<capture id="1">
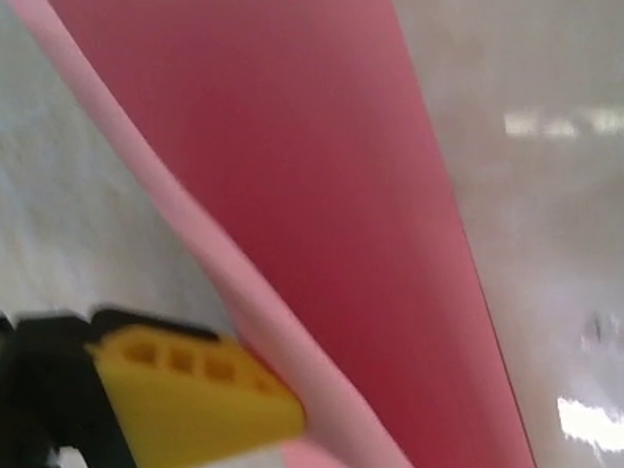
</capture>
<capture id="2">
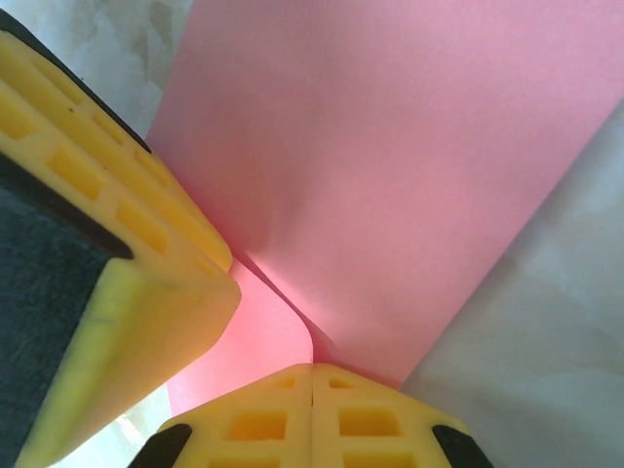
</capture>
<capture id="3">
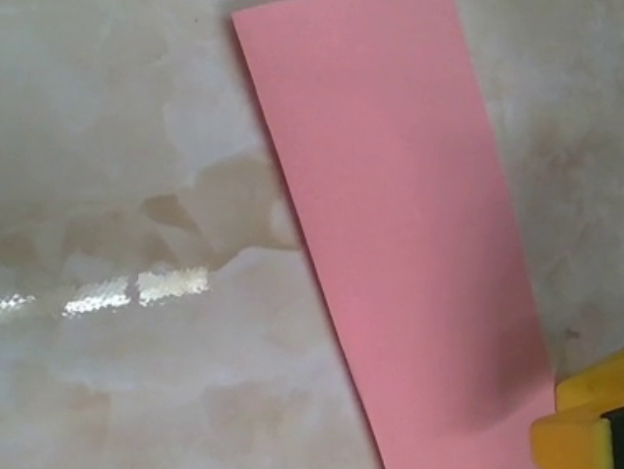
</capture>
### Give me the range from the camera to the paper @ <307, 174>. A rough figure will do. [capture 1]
17 cm

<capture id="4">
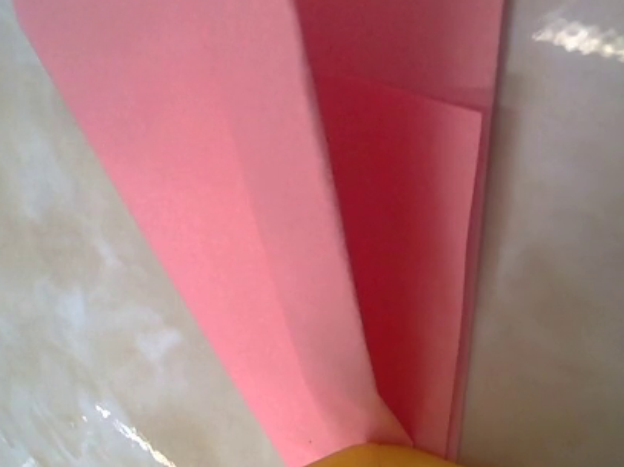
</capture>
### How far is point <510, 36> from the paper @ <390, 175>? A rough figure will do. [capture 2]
3 cm

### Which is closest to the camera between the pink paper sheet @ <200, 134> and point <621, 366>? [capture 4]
Point <621, 366>

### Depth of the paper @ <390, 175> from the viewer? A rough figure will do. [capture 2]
8 cm

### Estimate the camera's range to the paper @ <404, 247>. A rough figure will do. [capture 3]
20 cm

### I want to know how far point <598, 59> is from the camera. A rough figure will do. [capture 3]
29 cm

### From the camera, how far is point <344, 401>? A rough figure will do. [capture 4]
9 cm

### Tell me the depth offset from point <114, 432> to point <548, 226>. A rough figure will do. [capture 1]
-5 cm

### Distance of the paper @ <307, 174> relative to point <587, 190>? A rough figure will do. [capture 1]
7 cm

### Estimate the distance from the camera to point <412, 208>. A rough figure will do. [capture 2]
8 cm

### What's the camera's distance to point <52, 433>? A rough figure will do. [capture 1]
17 cm

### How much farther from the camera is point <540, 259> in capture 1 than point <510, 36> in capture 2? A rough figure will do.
6 cm

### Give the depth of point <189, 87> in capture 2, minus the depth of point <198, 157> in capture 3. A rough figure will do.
-6 cm

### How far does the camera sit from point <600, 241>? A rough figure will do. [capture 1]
12 cm

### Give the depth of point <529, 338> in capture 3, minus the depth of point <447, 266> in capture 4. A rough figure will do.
17 cm

